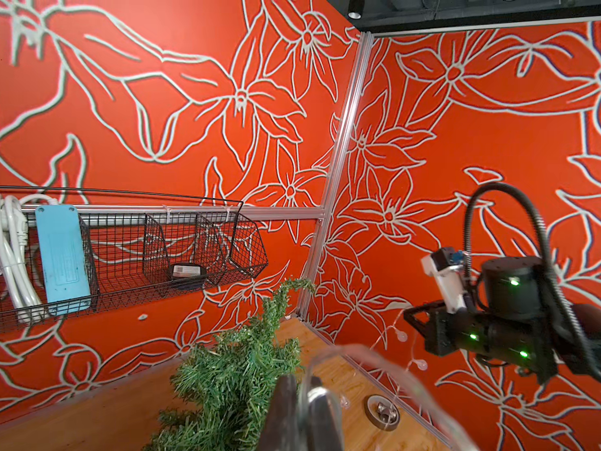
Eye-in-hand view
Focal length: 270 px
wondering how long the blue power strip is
160 mm
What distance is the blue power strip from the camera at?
421 mm
